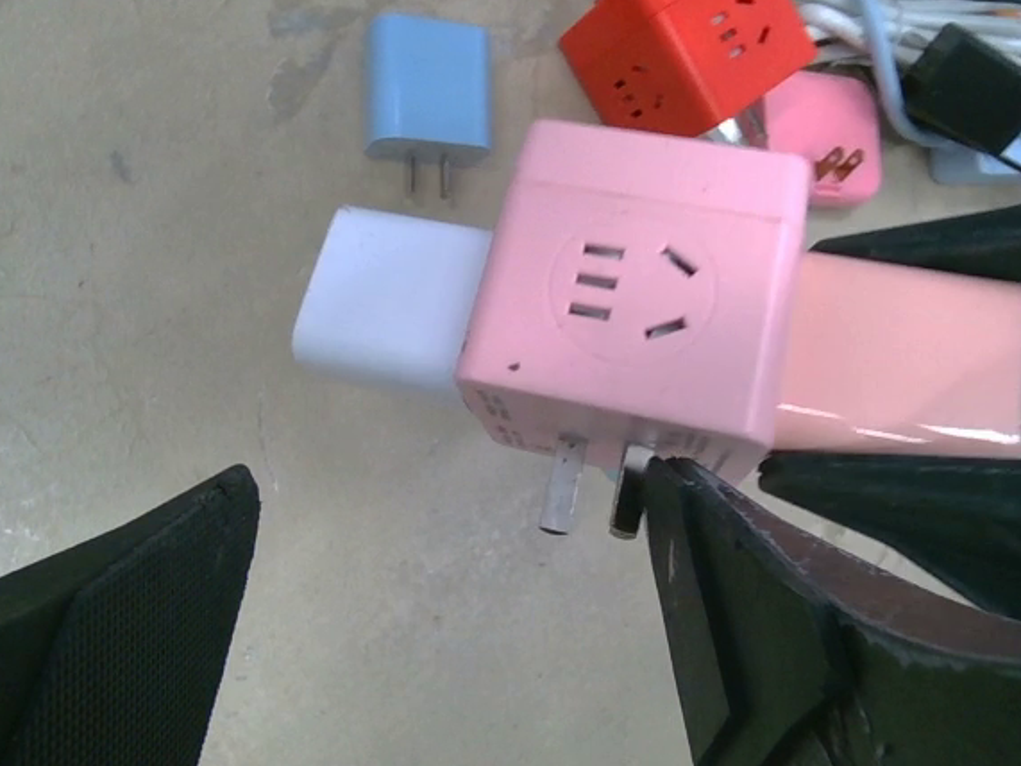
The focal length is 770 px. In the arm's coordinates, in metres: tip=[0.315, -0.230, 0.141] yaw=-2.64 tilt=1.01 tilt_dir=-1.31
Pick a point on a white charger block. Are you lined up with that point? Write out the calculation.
White charger block: at (383, 319)
Where the gripper would land if lowered straight down: (347, 457)
Offset right in the picture ≈ -0.013 m (measured in the arm's xy plane; from this camera angle, the point appears right of the landing spot)
Offset up in the picture ≈ 0.031 m
Picture right, in the arm's axes = (cos(yaw), sin(yaw)) = (cos(-2.64), sin(-2.64)) = (-0.877, -0.481)
Picture up, in the arm's axes = (-sin(yaw), cos(yaw)) = (0.481, -0.877)
Move = offset right × picture right + offset up × picture up = -0.013 × (-0.877, -0.481) + 0.031 × (0.481, -0.877) = (0.026, -0.021) m
New position = tip + move = (0.315, -0.230) + (0.026, -0.021) = (0.341, -0.251) m
Distance to move = √(0.026² + (-0.021)²) = 0.033 m
Lined up (within 0.02 m)? 0.033 ≥ 0.02, so no
